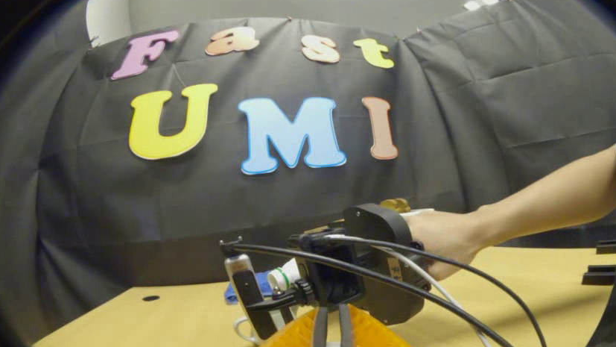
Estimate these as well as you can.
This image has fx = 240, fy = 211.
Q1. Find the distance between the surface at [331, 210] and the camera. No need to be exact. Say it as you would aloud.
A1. Eighty-two centimetres.

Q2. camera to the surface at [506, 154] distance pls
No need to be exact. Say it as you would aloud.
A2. Sixty-six centimetres.

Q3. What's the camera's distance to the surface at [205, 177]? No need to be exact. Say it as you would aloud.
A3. Seventy-five centimetres.

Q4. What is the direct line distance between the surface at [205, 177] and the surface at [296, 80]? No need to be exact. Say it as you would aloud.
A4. Fifty-seven centimetres.

